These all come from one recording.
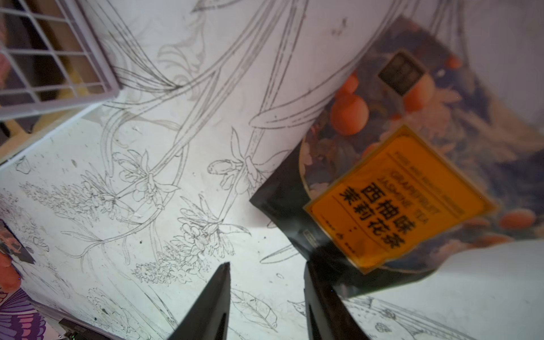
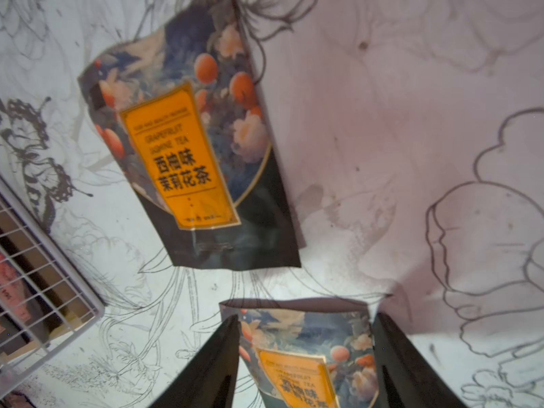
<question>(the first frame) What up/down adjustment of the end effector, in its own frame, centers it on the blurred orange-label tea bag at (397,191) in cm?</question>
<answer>Up by 5.1 centimetres.</answer>
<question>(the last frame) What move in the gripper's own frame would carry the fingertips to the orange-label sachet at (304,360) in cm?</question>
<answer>Left by 0.2 centimetres, down by 2.8 centimetres, forward by 0.5 centimetres.</answer>
